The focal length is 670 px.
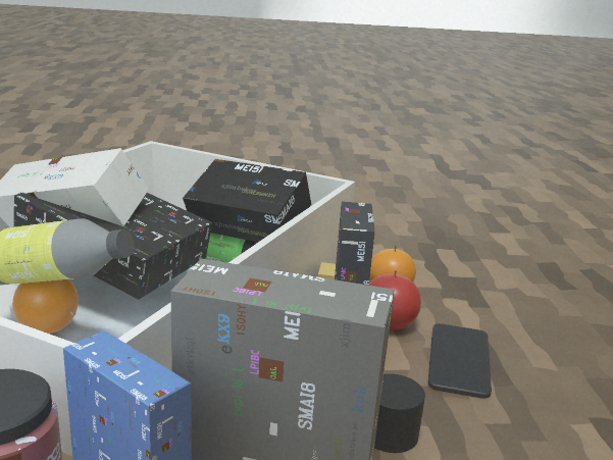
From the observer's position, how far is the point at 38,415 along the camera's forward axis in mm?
495

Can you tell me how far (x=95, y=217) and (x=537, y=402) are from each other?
1.874 feet

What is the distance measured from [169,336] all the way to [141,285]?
151 millimetres

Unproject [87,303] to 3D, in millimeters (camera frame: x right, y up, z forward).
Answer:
(-291, -98, 889)

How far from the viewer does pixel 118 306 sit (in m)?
0.89

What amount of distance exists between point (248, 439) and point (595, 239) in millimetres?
938

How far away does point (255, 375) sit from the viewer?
495 mm

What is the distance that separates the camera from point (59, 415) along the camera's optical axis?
61.9 cm

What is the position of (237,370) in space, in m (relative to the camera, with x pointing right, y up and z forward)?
(-0.051, -0.104, 0.497)

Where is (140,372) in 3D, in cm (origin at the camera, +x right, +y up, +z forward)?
(-11.2, -9.6, 45.0)

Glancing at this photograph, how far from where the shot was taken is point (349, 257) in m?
0.76

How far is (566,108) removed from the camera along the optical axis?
242.0 cm

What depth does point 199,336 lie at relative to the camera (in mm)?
494

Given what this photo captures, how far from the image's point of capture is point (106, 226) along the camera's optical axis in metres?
0.83

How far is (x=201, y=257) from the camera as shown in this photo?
2.994ft
